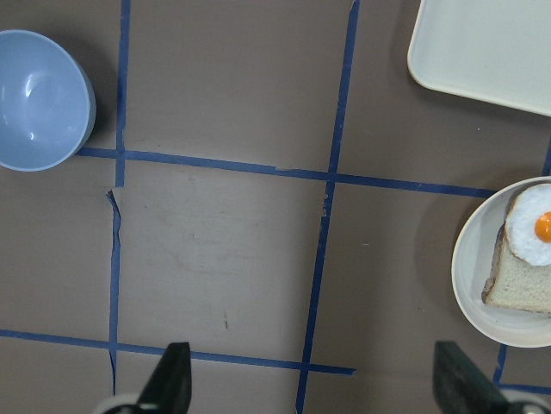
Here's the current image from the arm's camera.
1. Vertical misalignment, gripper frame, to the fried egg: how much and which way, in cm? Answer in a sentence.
From the hand camera's perspective, the fried egg is offset from the gripper centerline by 2.0 centimetres up.
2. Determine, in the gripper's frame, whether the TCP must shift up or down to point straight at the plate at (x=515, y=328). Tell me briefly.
Move the gripper down.
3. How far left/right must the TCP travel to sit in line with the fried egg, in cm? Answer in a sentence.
Relative to the jaws, the side-to-side position of the fried egg is 26.0 centimetres right.
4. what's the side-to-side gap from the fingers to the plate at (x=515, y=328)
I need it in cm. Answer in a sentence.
The left-right offset of the plate at (x=515, y=328) with respect to the end effector is 27.1 centimetres right.
